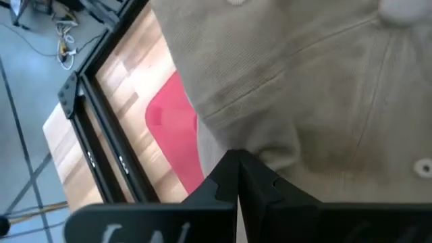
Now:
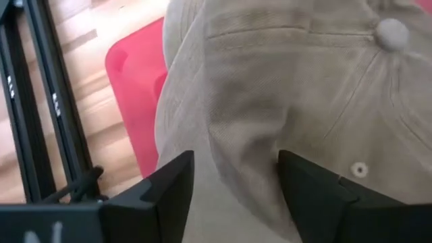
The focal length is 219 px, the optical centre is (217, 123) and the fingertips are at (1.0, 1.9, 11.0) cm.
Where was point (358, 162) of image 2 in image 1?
[419, 160]
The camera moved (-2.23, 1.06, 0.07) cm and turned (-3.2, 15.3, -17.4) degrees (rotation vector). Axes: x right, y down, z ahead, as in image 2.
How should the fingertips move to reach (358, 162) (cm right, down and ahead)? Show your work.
In image 1: (419, 160)
Lens distortion: small
With the camera's turn undone = (419, 160) rotated by (3.2, -15.3, 17.4) degrees = (315, 183)
Shift in x = 315 - 358 = -43 px
Pixels from centre = 315 - 217 = 98 px
Depth = (focal length · move right - pixels from centre · move ahead) / shift = (219 · (-2.23) - 98 · 0.07) / (-43) = (-488.37 - 6.86) / (-43) = -495.23 / (-43) = 11.5 cm
Right of the camera = (x - centre x) · depth / focal length = (358 - 217) · 11.5 / 219 = 7.4 cm
Down from the camera = (y - centre y) · depth / focal length = (162 - 123) · 11.5 / 219 = 2.0 cm
Offset = (right, down, depth) - fingertips = (7.4, 2.0, 11.5) - (1.0, 1.9, 11.0) = (6.4, 0.1, 0.5) cm
If I closed now, would that point be between the fingertips? no
